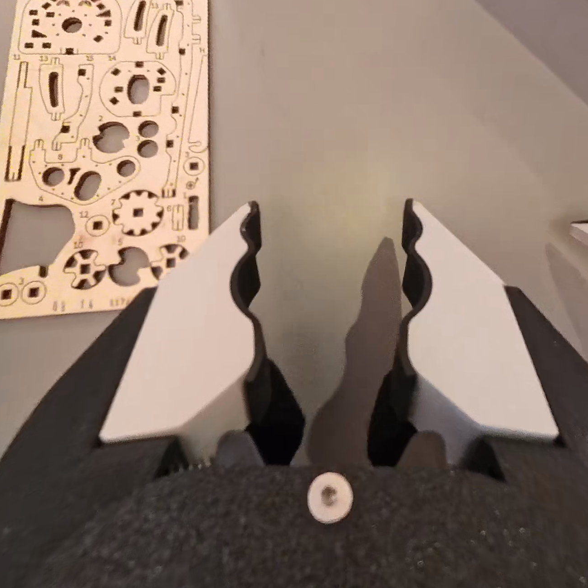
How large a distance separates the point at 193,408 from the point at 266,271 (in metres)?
0.098

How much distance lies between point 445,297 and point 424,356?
20mm

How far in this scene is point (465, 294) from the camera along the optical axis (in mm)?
87

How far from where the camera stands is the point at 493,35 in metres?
0.174

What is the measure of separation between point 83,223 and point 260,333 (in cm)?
12.0

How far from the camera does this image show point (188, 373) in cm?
7.7

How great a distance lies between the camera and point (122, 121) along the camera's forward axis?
0.556 ft

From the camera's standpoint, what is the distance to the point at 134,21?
17.6cm

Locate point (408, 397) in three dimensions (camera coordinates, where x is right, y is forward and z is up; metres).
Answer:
(0.024, 0.075, -0.020)

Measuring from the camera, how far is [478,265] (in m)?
0.095

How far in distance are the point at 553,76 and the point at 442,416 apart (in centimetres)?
20.8

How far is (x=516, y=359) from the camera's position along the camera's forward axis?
0.072 meters

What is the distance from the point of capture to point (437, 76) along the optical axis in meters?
0.172

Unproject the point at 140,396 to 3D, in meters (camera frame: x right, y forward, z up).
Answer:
(-0.027, 0.074, -0.018)

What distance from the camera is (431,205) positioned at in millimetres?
165

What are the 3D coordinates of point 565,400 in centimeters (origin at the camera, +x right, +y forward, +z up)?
(5.0, 6.4, -1.9)
